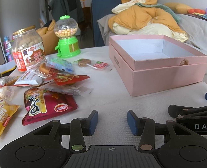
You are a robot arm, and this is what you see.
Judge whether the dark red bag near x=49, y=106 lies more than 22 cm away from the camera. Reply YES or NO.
NO.
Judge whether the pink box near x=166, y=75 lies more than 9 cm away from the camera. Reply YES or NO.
YES.
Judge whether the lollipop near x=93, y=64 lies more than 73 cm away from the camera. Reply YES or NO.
NO.
